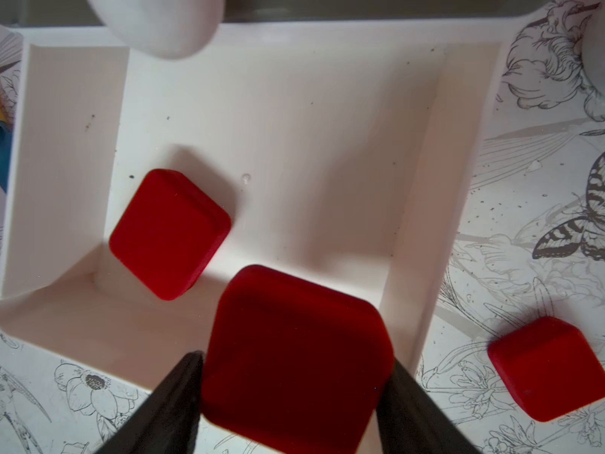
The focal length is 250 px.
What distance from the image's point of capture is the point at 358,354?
0.249 ft

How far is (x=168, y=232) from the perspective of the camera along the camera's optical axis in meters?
0.137

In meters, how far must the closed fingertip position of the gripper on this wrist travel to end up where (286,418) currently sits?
0.019

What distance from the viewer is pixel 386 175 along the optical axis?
0.143m

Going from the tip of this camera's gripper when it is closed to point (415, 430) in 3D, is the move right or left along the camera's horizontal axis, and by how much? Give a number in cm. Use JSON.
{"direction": "right", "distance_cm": 3.2}

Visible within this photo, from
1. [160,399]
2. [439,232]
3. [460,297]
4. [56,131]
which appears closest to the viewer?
[160,399]

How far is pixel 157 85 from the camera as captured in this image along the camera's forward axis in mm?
153

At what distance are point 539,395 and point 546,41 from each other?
249 millimetres

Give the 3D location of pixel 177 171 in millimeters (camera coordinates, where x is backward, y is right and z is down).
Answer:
(-157, -79, -33)

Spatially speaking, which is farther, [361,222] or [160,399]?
[361,222]

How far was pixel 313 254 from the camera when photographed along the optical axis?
15.2 centimetres

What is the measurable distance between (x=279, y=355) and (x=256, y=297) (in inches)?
0.68

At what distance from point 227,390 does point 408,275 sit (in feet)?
0.293

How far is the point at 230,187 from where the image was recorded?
15.4cm

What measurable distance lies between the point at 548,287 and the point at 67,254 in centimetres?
34.5

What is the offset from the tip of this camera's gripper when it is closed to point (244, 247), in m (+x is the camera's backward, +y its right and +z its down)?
(-0.061, -0.032, -0.038)

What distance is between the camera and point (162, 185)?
0.136 meters

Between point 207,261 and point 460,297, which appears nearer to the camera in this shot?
point 207,261

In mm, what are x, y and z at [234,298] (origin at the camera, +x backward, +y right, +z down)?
(-77, -21, 20)

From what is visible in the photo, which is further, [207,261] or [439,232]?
[207,261]

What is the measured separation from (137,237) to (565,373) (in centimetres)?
30.0

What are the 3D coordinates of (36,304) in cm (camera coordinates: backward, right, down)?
(-13.3, -14.6, 4.0)

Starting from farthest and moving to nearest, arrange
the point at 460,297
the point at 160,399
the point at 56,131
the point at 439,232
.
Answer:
the point at 460,297 → the point at 56,131 → the point at 439,232 → the point at 160,399

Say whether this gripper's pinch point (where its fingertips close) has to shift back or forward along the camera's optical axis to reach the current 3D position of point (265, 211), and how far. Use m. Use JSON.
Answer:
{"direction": "forward", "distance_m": 0.057}

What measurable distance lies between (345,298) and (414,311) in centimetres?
4.4

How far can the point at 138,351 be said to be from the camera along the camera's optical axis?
133 mm

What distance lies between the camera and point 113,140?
157 mm
